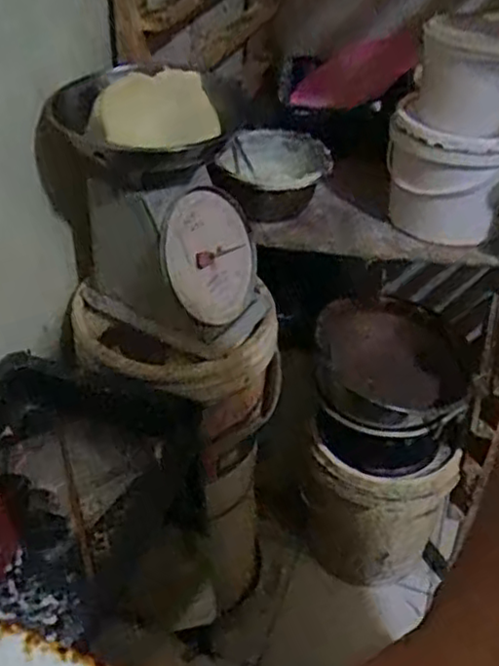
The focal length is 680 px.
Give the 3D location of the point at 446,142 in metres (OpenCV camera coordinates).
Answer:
(0.279, -0.267, 0.995)

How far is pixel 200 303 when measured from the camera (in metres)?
0.941

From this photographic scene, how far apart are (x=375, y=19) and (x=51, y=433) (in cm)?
102.6

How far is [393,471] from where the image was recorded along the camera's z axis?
1.278 meters

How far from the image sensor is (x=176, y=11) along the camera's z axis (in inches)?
41.30

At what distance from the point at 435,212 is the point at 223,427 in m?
0.459

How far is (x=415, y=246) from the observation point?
1111 millimetres

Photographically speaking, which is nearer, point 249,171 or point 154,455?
point 154,455

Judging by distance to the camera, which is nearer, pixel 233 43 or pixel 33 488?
pixel 33 488

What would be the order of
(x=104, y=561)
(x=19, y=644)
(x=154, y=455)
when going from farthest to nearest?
(x=154, y=455) → (x=104, y=561) → (x=19, y=644)

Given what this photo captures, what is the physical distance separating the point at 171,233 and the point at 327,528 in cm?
79.3

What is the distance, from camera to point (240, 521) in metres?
1.219

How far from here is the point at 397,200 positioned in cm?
106.2

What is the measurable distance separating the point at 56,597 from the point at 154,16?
2.566 ft

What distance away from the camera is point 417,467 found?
127.7 centimetres

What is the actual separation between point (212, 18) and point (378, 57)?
1.143 ft

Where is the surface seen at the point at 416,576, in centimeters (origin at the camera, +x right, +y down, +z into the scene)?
(36.6, 53.5, 146.5)

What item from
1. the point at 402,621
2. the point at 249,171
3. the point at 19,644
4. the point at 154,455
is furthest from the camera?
the point at 402,621

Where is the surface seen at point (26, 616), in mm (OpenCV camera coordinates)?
(-240, 306, 702)

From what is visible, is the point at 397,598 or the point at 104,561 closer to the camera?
the point at 104,561

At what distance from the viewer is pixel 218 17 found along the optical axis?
1.218 m

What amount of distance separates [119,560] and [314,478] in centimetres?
64.8

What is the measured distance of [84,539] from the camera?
78.6cm
